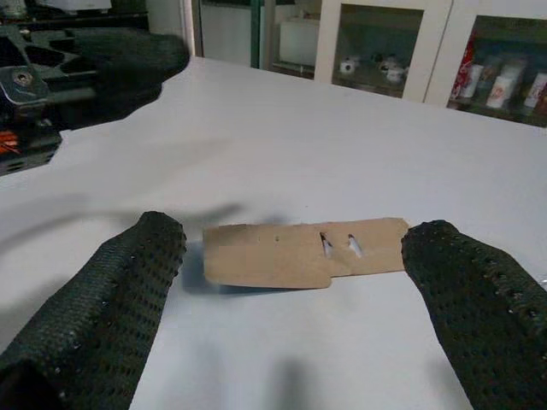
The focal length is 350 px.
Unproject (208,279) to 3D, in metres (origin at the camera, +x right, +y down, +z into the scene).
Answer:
(-0.037, 0.046, 0.205)

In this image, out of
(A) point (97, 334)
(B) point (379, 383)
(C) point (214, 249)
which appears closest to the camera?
(A) point (97, 334)

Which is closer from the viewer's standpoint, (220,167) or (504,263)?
(504,263)

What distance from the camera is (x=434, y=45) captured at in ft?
2.81

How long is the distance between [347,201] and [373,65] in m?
0.82

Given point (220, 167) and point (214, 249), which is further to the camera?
point (220, 167)

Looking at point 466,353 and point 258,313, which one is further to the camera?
point 258,313

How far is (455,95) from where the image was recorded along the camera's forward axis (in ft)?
2.93

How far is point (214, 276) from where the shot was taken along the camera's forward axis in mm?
207

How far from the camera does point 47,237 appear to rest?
236 mm

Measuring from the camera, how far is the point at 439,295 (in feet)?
0.28

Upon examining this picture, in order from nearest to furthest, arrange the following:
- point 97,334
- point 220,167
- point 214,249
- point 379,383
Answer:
point 97,334 → point 379,383 → point 214,249 → point 220,167

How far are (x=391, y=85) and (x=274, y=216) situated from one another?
33.61 inches

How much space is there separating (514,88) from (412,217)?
793 mm

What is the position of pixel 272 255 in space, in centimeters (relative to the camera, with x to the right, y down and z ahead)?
(0.1, 3.4, 22.1)

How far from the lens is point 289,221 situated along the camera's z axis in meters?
0.26

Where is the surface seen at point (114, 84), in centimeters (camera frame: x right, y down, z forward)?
(-7.2, -5.4, 15.9)

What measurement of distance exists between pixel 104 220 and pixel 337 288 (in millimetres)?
172

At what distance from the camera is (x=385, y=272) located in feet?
0.72

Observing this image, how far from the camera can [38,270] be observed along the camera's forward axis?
0.21 m

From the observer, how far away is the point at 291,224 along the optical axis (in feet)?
0.84

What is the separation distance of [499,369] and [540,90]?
994 mm

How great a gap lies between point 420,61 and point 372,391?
921 mm
